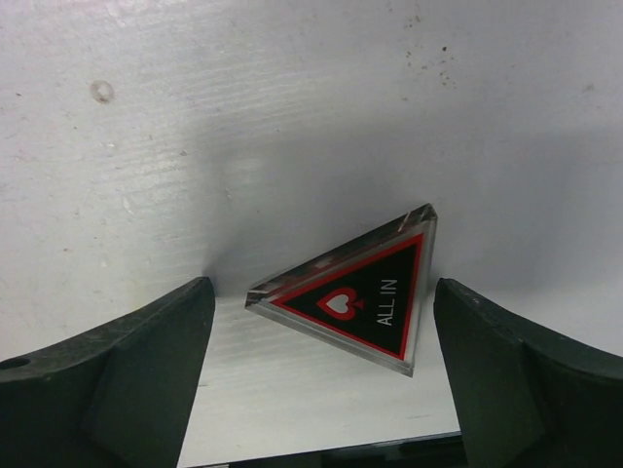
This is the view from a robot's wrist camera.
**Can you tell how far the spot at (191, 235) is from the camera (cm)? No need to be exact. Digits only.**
14

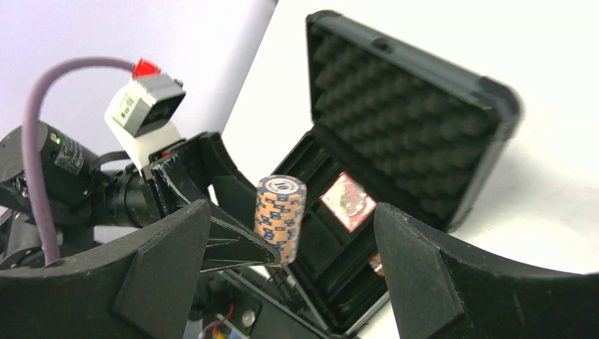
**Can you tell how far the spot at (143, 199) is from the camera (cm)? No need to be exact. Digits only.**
27

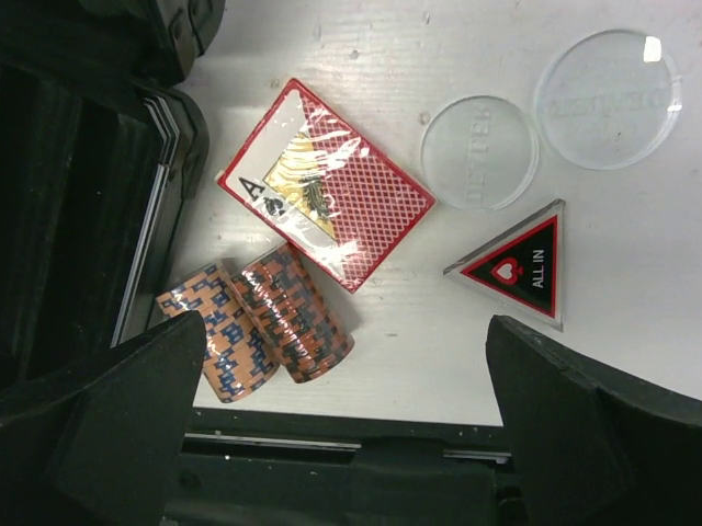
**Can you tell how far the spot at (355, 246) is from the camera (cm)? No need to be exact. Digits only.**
24

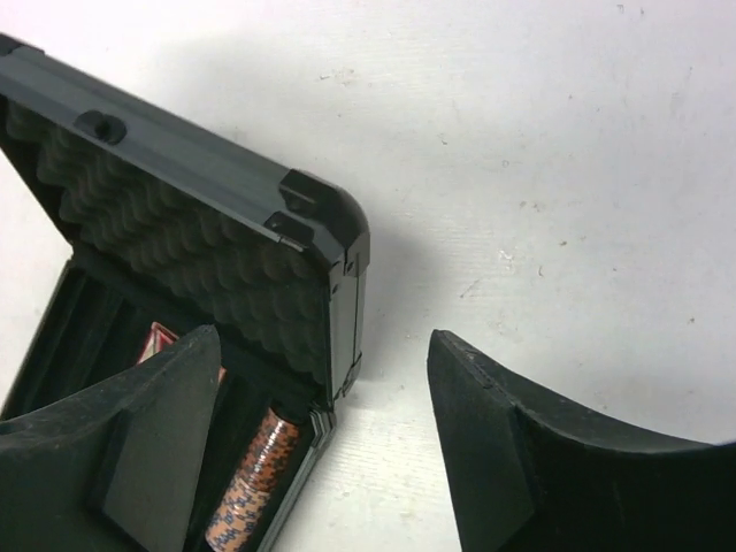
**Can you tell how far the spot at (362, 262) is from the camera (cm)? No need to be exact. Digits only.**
28

